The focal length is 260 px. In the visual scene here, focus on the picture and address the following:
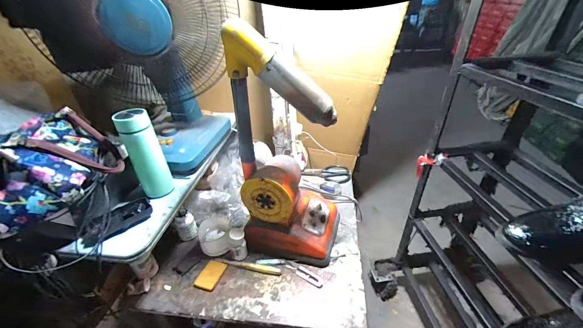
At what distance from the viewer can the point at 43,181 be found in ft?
1.258

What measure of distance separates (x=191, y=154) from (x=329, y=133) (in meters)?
0.512

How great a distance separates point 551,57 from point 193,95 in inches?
33.57

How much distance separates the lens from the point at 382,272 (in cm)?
91.9

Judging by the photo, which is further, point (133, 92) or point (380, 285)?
point (380, 285)

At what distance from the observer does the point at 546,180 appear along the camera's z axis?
1.970 ft

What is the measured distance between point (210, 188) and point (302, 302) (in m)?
0.431

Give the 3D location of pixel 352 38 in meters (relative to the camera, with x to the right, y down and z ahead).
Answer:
(0.188, -0.387, 0.789)

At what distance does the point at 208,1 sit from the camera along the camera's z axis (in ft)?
1.998

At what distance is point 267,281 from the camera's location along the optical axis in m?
0.614

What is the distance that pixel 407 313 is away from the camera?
2.975 feet

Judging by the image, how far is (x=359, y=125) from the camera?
95.7 centimetres

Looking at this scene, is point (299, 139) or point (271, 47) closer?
point (271, 47)

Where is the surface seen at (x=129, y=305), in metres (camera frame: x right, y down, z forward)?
(-0.368, 0.322, 0.584)

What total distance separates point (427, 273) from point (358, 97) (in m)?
0.710

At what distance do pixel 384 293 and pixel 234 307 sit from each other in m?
0.605

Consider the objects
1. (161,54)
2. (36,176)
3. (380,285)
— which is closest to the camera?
(36,176)

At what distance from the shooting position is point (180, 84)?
0.656 metres

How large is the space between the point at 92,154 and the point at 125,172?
73mm

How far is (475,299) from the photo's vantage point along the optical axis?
79.0 cm

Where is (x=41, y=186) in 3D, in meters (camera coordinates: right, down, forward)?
(-0.375, 0.033, 0.384)

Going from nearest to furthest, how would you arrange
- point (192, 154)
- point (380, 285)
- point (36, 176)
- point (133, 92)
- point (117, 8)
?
point (36, 176), point (117, 8), point (192, 154), point (133, 92), point (380, 285)
